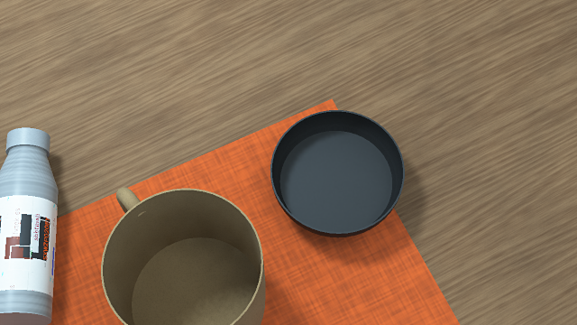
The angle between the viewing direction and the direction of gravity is 24 deg.
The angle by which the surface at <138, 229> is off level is 89 deg.
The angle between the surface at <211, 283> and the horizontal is 0 deg.
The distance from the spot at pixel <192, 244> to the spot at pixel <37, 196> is 11 centimetres.
